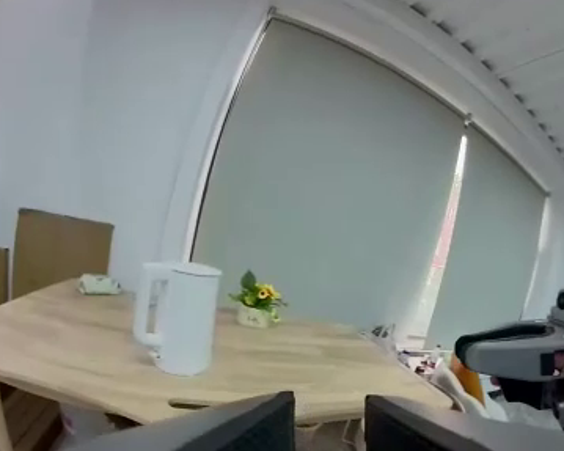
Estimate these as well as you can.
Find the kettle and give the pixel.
(186, 319)
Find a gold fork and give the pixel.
Not in the image
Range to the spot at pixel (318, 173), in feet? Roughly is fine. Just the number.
5
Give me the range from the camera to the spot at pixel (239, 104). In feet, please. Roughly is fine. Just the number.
5
